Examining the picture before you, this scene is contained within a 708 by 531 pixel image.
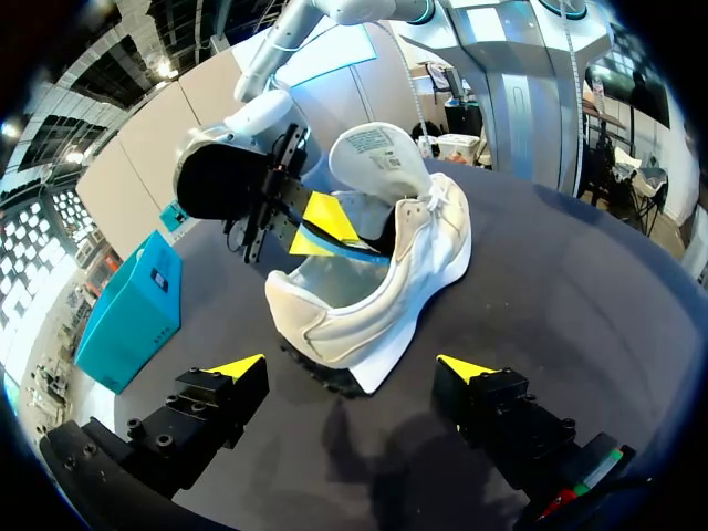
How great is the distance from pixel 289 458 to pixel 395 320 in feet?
0.536

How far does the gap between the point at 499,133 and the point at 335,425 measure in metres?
0.830

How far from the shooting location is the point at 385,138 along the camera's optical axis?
156 mm

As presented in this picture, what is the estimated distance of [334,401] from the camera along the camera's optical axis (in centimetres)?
19.1

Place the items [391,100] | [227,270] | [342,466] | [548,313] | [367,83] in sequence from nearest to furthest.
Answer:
1. [342,466]
2. [548,313]
3. [227,270]
4. [367,83]
5. [391,100]

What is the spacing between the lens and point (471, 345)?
0.184 meters

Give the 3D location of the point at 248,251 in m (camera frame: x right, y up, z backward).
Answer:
(-0.102, 0.019, -0.214)

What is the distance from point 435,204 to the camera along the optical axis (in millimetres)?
188

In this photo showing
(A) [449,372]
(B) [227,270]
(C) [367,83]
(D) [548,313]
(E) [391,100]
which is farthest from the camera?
(E) [391,100]

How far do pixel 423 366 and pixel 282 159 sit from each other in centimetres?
21.9

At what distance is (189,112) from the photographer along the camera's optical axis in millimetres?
1329

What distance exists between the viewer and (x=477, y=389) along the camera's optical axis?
0.062 metres

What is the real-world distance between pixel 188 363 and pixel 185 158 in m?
0.305

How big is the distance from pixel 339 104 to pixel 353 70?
41.8 centimetres

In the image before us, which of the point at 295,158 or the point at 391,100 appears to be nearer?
the point at 295,158

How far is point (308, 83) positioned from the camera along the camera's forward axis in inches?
61.82

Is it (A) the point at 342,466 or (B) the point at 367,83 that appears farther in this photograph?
(B) the point at 367,83

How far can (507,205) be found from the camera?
291 millimetres

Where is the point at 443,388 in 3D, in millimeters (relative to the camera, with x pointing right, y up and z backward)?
(40, -52, -89)

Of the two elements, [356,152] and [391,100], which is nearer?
[356,152]

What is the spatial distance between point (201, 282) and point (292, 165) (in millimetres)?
392

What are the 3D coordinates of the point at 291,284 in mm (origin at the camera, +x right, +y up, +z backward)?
(-37, -9, -141)

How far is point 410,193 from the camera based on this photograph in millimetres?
200
